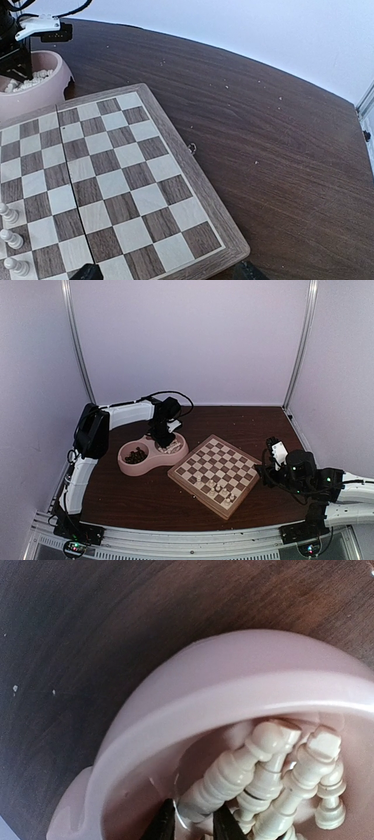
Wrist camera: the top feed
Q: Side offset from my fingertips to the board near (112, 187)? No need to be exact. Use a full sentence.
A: Lining my fingers up with the board near (112, 187) takes a sideways move of 6 centimeters left.
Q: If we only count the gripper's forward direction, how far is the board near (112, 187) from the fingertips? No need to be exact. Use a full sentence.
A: Only counting the approach direction, the board near (112, 187) is forward of the fingertip plane by 14 centimeters.
